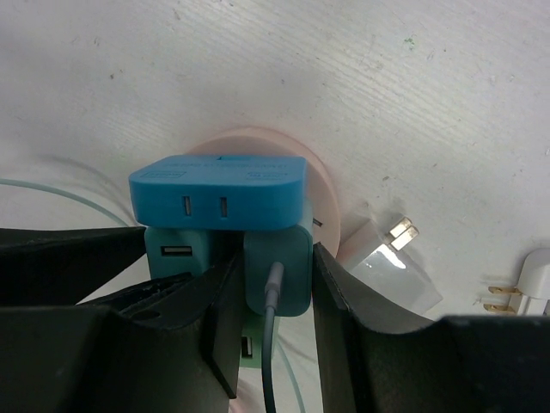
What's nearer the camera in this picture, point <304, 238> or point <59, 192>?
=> Point <304, 238>
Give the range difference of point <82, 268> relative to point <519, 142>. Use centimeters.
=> About -6 cm
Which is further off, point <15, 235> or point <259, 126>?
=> Point <259, 126>
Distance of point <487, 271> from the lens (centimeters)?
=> About 20 cm
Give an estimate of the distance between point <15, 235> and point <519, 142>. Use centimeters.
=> About 22 cm
